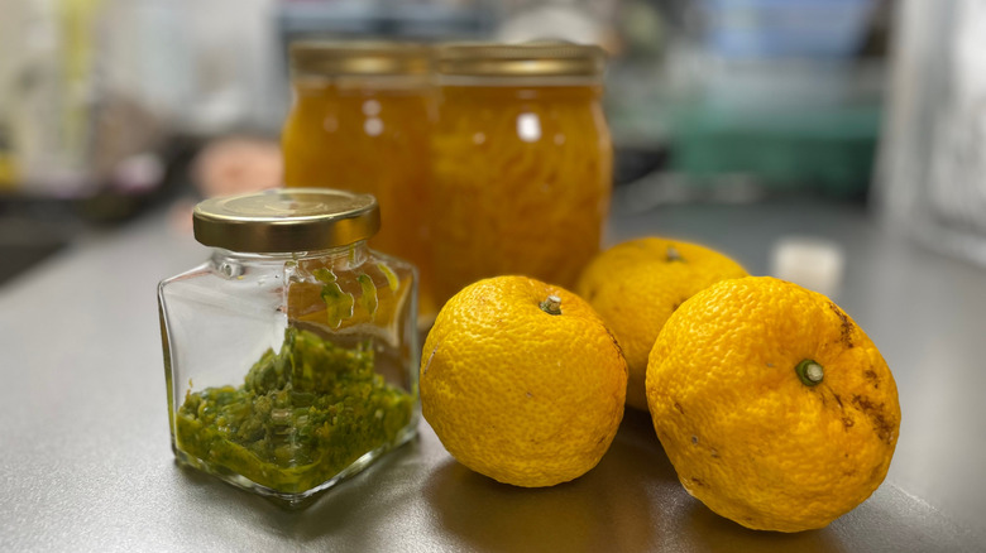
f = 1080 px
Roughly how far is the yellow citrus fruit at pixel x=771, y=403 from the small glass jar at pixel x=290, y=342 in the actual scene (m)? Return JSON. Answer: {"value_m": 0.116}
Estimate the distance between the camera and the yellow citrus fruit at pixel x=771, y=403. Answer in m. Return JSON. Answer: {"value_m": 0.246}
If I'm looking through this camera, how far away is the green paste in jar at pixel x=295, y=416 (m)? Return JSON. Answer: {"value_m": 0.266}
Of the jar lid at pixel x=286, y=220 and the spot at pixel x=542, y=229, which sits deeper in the scene? Return JSON. Answer: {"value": "spot at pixel x=542, y=229"}
